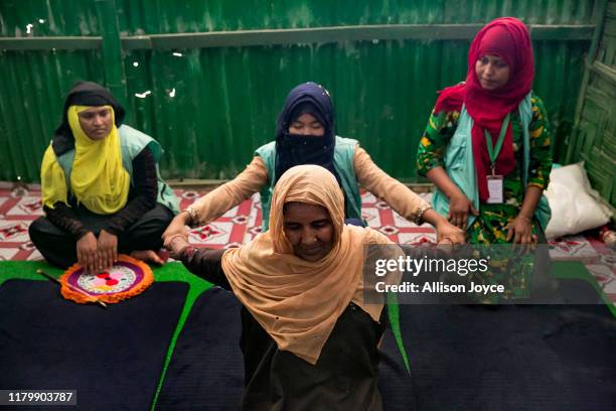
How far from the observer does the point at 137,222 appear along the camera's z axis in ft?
11.0

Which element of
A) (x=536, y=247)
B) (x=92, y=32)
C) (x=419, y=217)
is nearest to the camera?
(x=419, y=217)

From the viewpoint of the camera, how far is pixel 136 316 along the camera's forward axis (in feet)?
9.46

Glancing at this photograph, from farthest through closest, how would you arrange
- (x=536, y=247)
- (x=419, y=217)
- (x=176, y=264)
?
(x=176, y=264)
(x=536, y=247)
(x=419, y=217)

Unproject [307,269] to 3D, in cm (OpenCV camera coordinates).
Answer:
(0, 21, 183)

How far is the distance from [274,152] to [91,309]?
132 centimetres

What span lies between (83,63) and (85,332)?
2312 millimetres

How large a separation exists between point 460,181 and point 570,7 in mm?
1997

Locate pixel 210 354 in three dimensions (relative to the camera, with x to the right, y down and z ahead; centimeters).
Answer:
(-46, 70, 259)

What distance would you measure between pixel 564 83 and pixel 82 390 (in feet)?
12.3

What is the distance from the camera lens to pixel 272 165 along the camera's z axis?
2.66 metres

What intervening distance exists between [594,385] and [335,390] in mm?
1231

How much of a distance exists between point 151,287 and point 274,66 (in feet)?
6.40

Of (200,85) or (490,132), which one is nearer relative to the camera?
(490,132)

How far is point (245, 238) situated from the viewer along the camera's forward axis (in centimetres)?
376

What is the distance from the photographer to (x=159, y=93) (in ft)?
14.1

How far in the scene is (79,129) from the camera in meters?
3.11

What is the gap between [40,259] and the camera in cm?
353

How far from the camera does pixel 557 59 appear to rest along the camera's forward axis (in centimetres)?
402

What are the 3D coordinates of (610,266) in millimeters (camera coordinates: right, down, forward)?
(1830, 368, 3324)

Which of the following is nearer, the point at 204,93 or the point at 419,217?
the point at 419,217

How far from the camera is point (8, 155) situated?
15.0 feet

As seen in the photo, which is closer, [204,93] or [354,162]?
[354,162]
